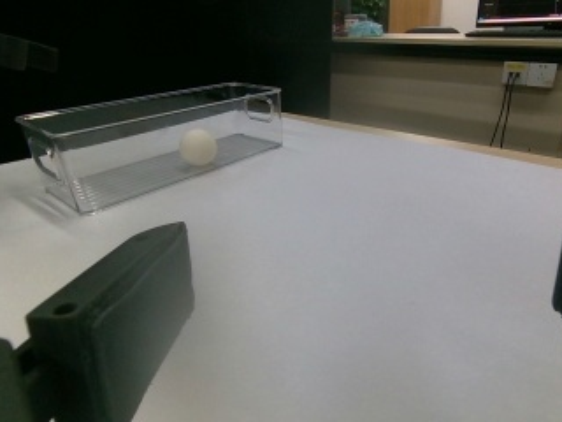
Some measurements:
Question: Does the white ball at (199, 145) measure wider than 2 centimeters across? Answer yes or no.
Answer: Yes

